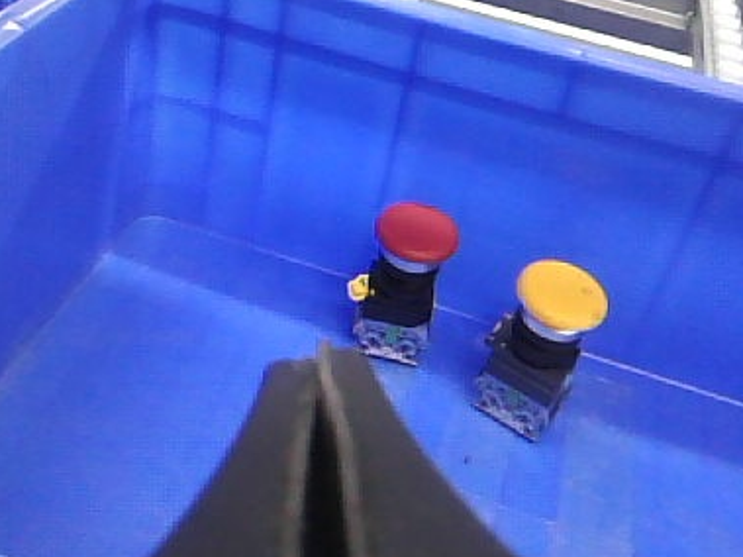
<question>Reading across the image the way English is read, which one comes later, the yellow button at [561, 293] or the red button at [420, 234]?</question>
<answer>the yellow button</answer>
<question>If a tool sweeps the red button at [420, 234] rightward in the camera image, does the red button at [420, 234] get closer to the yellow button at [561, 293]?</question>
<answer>yes</answer>
